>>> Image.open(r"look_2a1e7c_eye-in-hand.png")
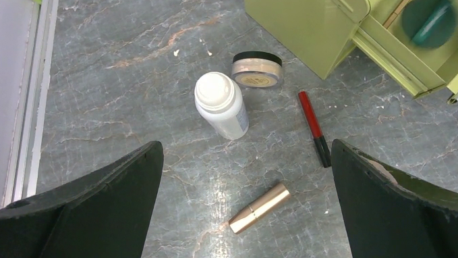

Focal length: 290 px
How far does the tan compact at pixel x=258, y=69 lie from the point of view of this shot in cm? 33 cm
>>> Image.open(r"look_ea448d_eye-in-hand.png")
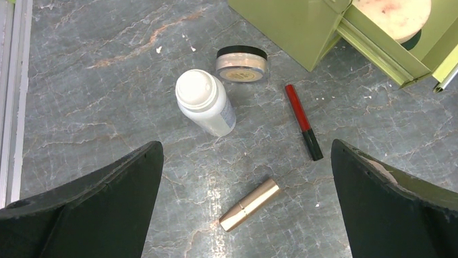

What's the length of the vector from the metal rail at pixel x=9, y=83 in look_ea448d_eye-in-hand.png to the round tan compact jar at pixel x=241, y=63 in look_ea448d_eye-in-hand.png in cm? 36 cm
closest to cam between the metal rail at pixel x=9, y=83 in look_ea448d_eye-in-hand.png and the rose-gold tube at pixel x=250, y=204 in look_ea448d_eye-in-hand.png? the rose-gold tube
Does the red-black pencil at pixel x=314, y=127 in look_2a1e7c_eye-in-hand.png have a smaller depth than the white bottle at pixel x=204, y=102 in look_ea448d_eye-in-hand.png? no
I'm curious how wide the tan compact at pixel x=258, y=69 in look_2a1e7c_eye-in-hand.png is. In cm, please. 6 cm
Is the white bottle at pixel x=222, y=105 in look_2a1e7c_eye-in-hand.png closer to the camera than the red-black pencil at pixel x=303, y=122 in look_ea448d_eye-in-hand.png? yes
